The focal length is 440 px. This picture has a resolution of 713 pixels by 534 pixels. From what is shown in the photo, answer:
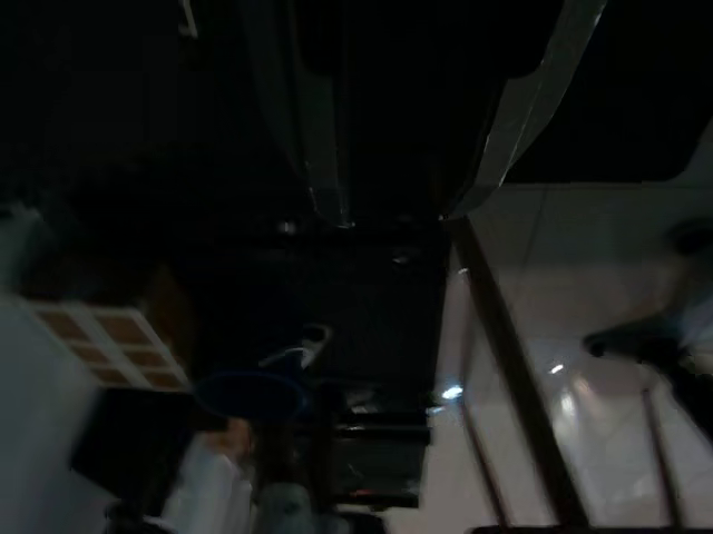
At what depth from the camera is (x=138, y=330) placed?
0.967m

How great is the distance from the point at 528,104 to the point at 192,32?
85.4 cm

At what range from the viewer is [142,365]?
1086mm

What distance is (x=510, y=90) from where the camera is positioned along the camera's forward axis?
65 mm

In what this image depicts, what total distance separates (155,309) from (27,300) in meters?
0.252

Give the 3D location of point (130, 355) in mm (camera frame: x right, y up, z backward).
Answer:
(-532, -189, -1050)

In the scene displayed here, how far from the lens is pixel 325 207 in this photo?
89 mm

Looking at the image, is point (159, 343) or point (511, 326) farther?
point (159, 343)

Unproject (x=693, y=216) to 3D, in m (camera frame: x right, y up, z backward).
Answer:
(0.788, 0.138, -1.028)

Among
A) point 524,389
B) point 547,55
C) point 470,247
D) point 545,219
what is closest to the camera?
point 547,55

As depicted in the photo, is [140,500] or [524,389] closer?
[524,389]

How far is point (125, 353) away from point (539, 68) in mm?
1157

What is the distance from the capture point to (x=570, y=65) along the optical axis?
63 mm

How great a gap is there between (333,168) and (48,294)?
1.071 m

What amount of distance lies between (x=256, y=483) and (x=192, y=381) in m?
0.327

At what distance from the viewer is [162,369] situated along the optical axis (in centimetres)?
110.1

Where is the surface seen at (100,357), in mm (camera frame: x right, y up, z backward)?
(-614, -198, -1068)

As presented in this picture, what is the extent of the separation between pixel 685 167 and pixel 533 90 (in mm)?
1098

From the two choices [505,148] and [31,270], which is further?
[31,270]

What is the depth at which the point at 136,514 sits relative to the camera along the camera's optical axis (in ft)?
3.555

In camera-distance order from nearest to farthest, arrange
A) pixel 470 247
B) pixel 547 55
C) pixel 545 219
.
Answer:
pixel 547 55 < pixel 470 247 < pixel 545 219

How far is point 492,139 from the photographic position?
0.073 metres

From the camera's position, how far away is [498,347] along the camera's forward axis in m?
0.676
